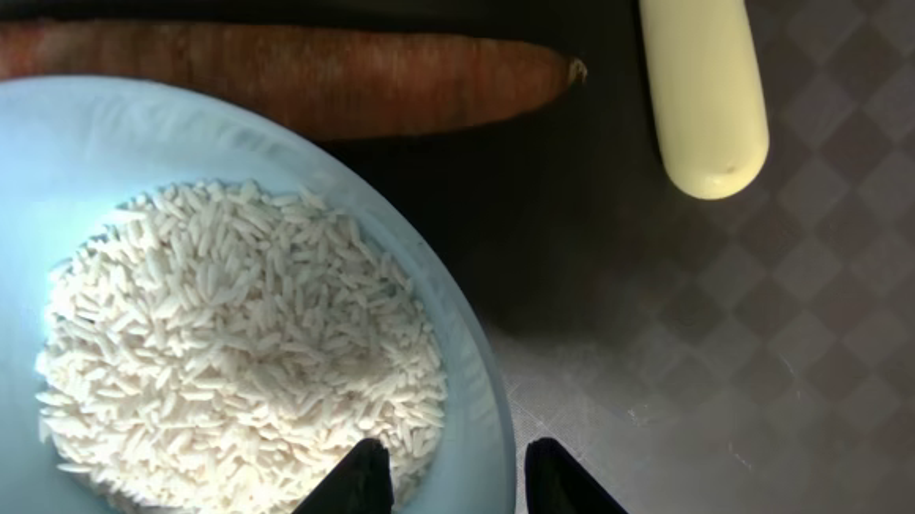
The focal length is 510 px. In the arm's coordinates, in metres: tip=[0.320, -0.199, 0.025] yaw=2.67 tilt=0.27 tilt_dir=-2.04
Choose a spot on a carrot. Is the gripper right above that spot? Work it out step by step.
Carrot: pixel (344, 84)
Where the gripper would land: (447, 444)
Offset right in the picture ~ -0.020 m
Offset up in the picture ~ 0.070 m
Picture right, in the arm's axes = (cos(yaw), sin(yaw)) = (cos(2.67), sin(2.67)) = (-0.891, 0.454)
Picture up, in the arm's axes = (-sin(yaw), cos(yaw)) = (-0.454, -0.891)
Move = offset right * picture right + offset up * picture up = -0.020 * (-0.891, 0.454) + 0.070 * (-0.454, -0.891) = (-0.014, -0.071) m
Target = tip + move = (0.320, -0.199) + (-0.014, -0.071) = (0.306, -0.270) m
Distance to move = sqrt((-0.014)**2 + (-0.071)**2) = 0.072 m
Lined up (within 0.02 m)? 0.072 >= 0.02, so no
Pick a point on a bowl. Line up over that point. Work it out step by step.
Bowl: pixel (60, 142)
Where the gripper would land: (447, 444)
Offset right in the picture ~ -0.061 m
Offset up in the picture ~ 0.058 m
Picture right, in the arm's axes = (cos(yaw), sin(yaw)) = (cos(2.67), sin(2.67)) = (-0.891, 0.454)
Picture up, in the arm's axes = (-sin(yaw), cos(yaw)) = (-0.454, -0.891)
Move = offset right * picture right + offset up * picture up = -0.061 * (-0.891, 0.454) + 0.058 * (-0.454, -0.891) = (0.028, -0.079) m
Target = tip + move = (0.320, -0.199) + (0.028, -0.079) = (0.348, -0.278) m
Distance to move = sqrt(0.028**2 + (-0.079)**2) = 0.084 m
Lined up to begin with (within 0.02 m)? 0.084 >= 0.02, so no
